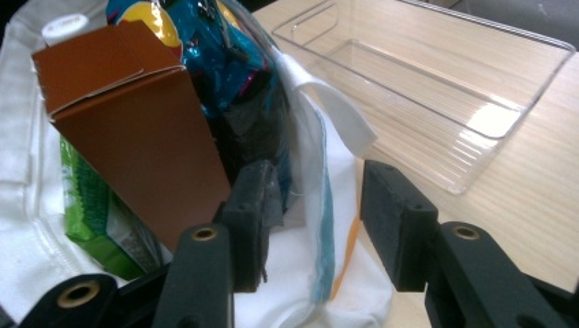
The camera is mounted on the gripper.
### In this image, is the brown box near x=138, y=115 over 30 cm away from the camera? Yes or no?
no

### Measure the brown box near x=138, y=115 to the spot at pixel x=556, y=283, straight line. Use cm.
approx. 30.1 cm

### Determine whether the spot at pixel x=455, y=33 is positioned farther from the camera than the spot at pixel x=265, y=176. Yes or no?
yes

